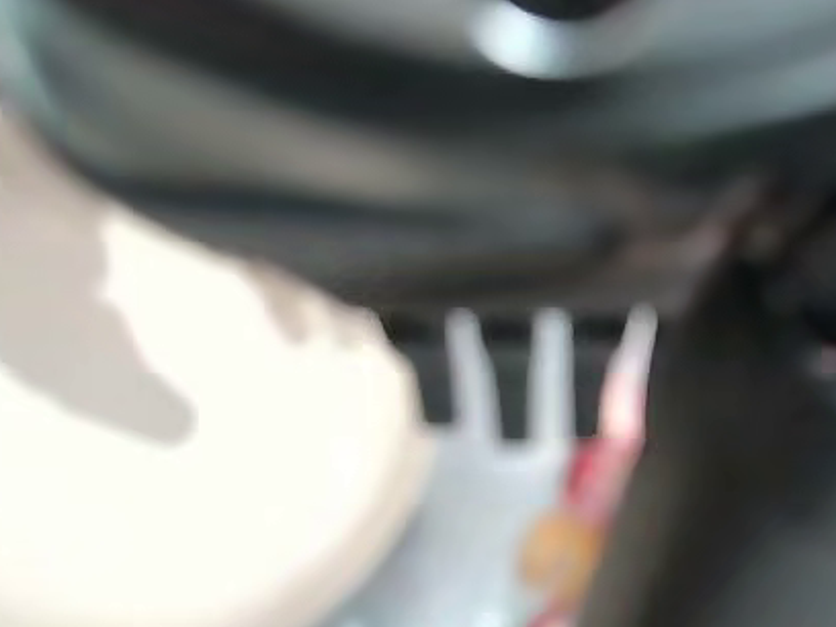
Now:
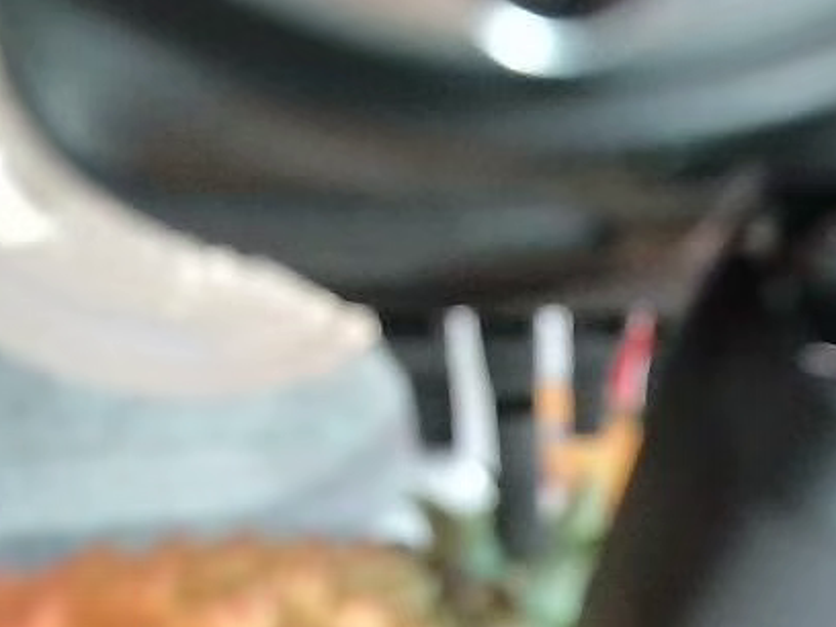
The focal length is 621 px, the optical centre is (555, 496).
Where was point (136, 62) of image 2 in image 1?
on the gripper
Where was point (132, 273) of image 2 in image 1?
[157, 593]
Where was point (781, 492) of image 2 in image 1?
on the gripper
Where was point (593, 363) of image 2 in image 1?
on the gripper
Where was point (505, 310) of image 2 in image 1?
on the gripper
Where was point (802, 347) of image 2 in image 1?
on the gripper
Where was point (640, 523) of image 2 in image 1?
on the gripper
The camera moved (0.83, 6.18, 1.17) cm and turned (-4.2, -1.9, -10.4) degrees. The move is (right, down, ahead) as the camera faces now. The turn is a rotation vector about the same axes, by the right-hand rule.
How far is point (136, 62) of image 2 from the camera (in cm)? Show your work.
Match in image 1: it moves with the camera, so can't triangulate
Estimated depth: about 4.3 cm
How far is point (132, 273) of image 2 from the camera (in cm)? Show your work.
Match in image 1: (157, 593)
Lens distortion: small
Corrected for the turn = (157, 593) rotated by (4.2, 1.9, 10.4) degrees = (180, 476)
Shift in y = 476 - 273 = 203 px
Pixels from centre = 476 - 496 = -20 px
Depth = (focal length * move down - pixels from centre * move ahead) / shift = (621 * 6.18 - (-20) * 1.17) / 203 = (3837.78 - (-23.4)) / 203 = 3861.18 / 203 = 19.0 cm
